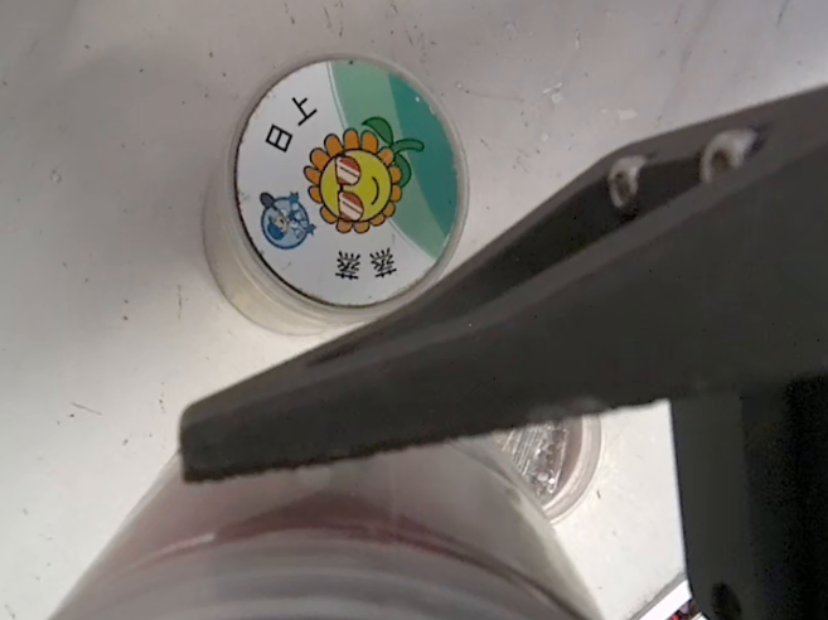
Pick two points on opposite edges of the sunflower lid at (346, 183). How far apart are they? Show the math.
True span ≈ 7.7 cm
Edges: (265, 265), (430, 100)
Span in pixels = √((430 − 265)² + (265 − 100)²) = 233 px
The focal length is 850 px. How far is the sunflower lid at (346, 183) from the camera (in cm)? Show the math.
Depth = focal length × true span / span in pixels = 850 × 7.7 / 233 = 28.1 cm
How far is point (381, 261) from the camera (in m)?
0.281
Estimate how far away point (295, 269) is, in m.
0.274
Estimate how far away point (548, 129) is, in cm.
38.8
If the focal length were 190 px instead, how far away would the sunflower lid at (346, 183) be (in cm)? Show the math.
Depth = focal length × true span / span in pixels = 190 × 7.7 / 233 = 6.3 cm
